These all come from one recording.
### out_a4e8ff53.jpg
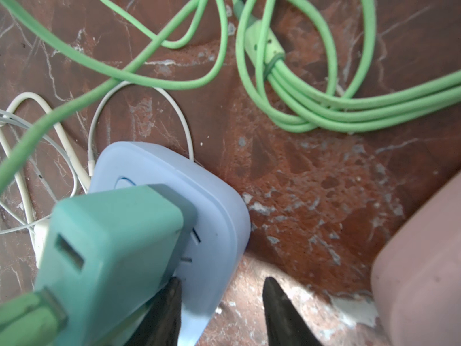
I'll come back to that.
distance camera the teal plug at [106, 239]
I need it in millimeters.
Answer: 49 mm
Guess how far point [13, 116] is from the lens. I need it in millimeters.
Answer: 228 mm
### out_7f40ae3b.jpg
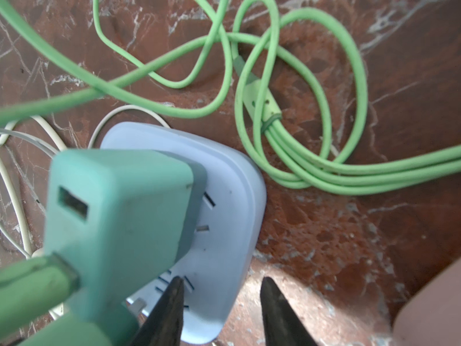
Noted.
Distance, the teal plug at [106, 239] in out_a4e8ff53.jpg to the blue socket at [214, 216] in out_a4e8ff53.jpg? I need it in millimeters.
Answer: 44 mm
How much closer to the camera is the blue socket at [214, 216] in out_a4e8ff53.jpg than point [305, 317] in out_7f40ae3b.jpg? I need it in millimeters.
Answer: 21 mm
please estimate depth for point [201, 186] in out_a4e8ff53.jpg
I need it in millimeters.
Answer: 89 mm
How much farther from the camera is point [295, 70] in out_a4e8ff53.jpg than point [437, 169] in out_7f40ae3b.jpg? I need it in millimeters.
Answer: 21 mm
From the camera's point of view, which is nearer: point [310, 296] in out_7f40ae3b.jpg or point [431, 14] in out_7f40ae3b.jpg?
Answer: point [431, 14] in out_7f40ae3b.jpg
